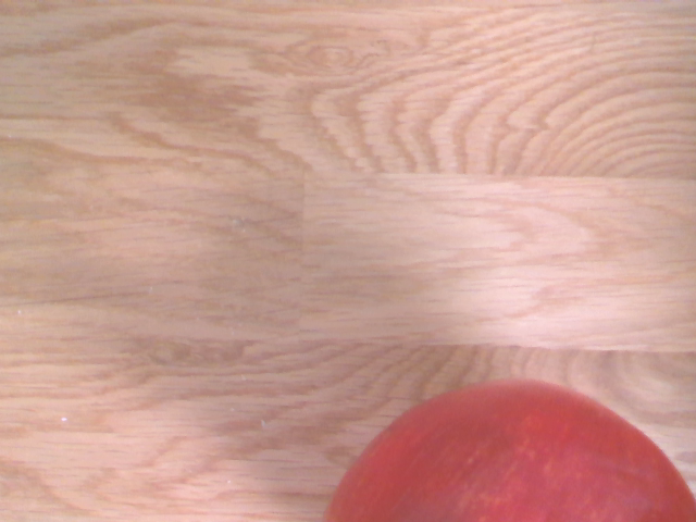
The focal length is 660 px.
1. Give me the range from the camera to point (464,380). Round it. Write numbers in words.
nine inches
